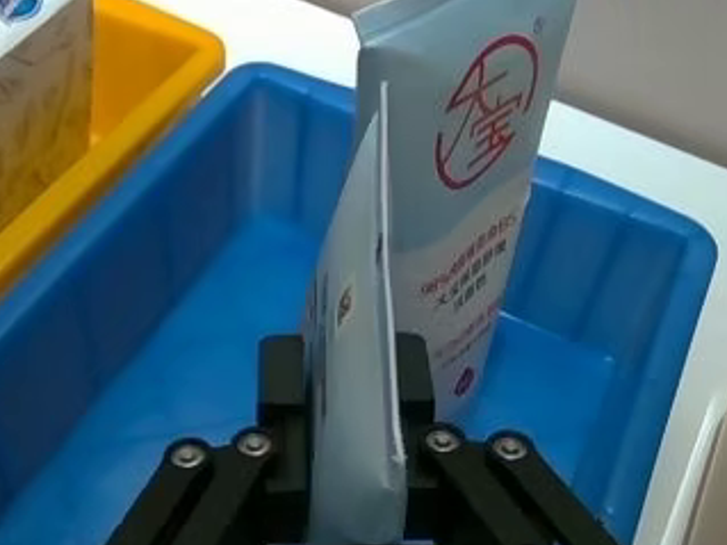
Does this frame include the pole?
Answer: No
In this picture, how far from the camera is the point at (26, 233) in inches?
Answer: 10 inches
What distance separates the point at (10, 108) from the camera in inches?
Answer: 11 inches
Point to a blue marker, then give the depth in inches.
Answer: Can't see any blue marker
